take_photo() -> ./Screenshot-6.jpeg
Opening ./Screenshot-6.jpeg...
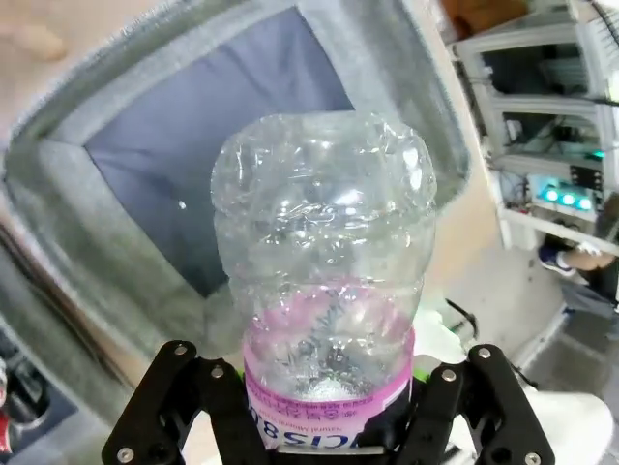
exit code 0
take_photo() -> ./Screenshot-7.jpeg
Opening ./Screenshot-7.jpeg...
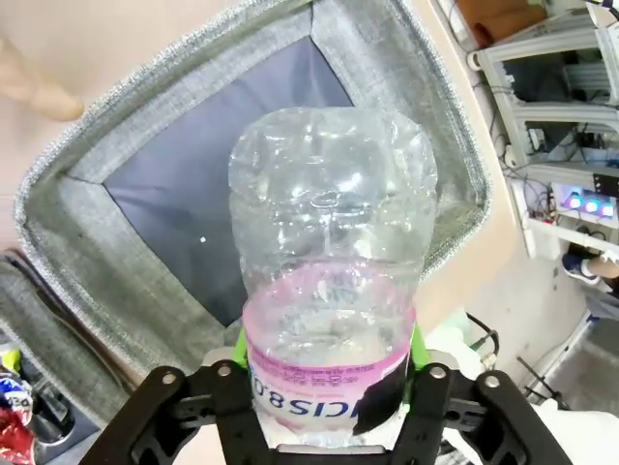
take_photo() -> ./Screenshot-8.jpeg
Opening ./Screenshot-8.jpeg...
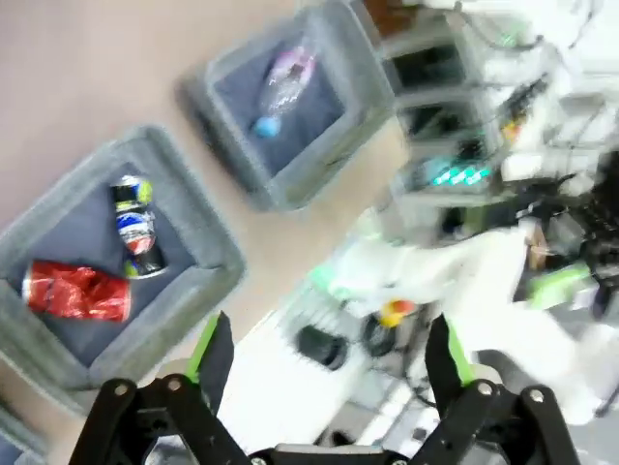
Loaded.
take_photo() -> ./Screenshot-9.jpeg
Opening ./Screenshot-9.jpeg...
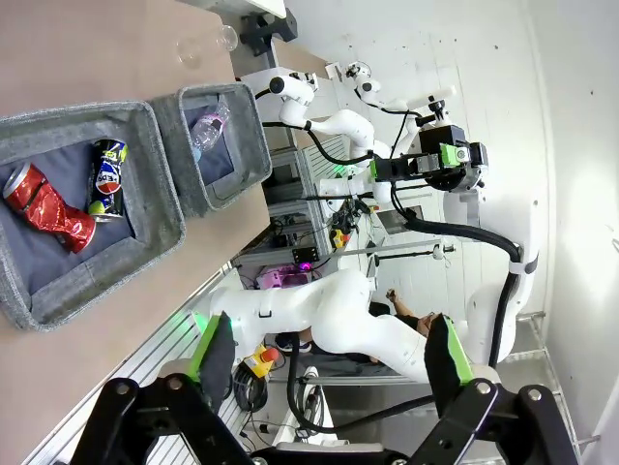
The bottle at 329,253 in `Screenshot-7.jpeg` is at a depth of 0.086 m.
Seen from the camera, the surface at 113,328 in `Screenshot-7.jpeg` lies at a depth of 0.189 m.
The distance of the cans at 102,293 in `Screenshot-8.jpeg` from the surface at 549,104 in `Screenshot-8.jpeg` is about 2.660 m.
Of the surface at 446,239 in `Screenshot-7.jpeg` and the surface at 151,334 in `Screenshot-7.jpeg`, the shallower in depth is the surface at 151,334 in `Screenshot-7.jpeg`.
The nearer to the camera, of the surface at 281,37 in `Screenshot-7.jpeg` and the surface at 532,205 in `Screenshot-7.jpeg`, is the surface at 281,37 in `Screenshot-7.jpeg`.
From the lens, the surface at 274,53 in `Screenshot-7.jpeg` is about 0.250 m away.
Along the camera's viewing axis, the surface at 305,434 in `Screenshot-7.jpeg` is 0.092 m out.
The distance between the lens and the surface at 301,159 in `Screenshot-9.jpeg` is 1.816 m.
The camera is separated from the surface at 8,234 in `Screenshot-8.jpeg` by 0.237 m.
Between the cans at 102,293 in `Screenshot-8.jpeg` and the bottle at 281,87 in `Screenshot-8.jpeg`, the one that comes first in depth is the cans.
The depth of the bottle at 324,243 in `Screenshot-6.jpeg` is 0.086 m.
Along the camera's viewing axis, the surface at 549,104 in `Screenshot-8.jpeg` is 1.940 m out.
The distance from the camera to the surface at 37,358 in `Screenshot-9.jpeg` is 0.310 m.
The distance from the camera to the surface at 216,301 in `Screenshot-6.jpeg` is 0.286 m.
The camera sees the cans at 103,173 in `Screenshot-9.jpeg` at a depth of 0.403 m.
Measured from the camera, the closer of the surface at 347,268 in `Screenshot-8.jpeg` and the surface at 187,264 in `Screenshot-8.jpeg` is the surface at 187,264 in `Screenshot-8.jpeg`.
